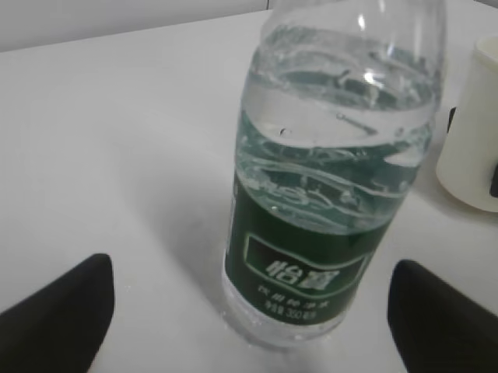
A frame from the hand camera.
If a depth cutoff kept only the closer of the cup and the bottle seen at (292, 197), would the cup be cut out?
yes

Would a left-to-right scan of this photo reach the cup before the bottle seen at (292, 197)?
no

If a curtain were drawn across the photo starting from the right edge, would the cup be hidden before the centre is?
yes

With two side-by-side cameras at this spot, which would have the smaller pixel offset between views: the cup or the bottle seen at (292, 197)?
the cup

